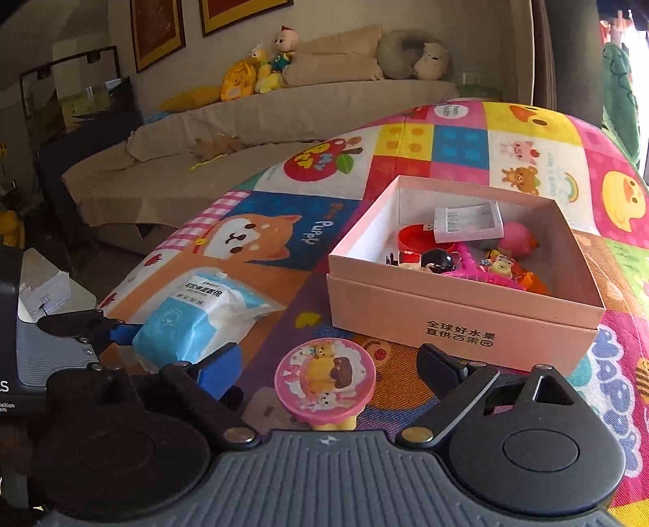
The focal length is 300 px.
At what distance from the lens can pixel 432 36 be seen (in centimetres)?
96.8

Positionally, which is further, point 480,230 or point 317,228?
point 317,228

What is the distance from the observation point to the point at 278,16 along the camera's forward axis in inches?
46.87

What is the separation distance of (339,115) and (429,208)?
1.032m

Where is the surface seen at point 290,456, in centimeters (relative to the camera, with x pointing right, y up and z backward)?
(-0.7, -3.5, -5.0)

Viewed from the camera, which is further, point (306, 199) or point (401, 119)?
point (401, 119)

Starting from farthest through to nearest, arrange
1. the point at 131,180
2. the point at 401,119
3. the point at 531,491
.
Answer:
the point at 131,180 → the point at 401,119 → the point at 531,491

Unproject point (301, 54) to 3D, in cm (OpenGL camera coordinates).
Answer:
(-13.3, 107.7, -119.3)

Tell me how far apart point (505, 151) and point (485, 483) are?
1.773 ft

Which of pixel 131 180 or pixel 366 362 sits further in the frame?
pixel 131 180

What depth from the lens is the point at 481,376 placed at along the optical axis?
80 millimetres

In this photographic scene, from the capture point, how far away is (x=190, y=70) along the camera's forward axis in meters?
1.587

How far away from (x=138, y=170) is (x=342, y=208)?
71.38 inches

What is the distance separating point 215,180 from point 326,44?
86.4cm

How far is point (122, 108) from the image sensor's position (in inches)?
77.11

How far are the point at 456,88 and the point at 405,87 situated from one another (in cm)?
21.2

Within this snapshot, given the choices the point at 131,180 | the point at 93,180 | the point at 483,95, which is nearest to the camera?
the point at 483,95

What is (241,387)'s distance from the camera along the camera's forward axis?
0.676 feet

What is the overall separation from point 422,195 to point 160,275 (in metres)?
0.340

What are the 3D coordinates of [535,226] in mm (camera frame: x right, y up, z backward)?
(246, 57, -295)

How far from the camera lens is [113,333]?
0.653 feet

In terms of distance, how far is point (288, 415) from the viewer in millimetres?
184

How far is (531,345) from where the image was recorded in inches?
6.64
